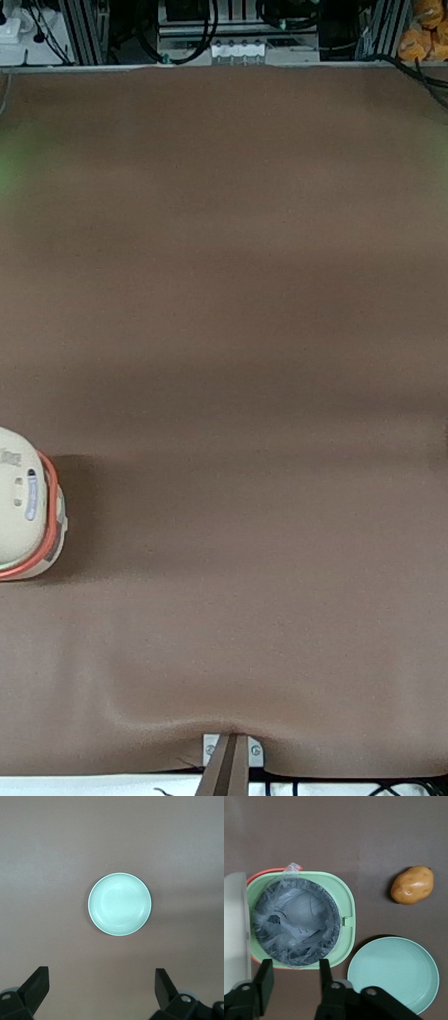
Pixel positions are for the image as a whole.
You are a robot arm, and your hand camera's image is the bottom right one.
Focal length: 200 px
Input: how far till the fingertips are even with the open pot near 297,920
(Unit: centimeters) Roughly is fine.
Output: About 16 cm, forward only.
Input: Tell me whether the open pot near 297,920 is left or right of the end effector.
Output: Looks like left.
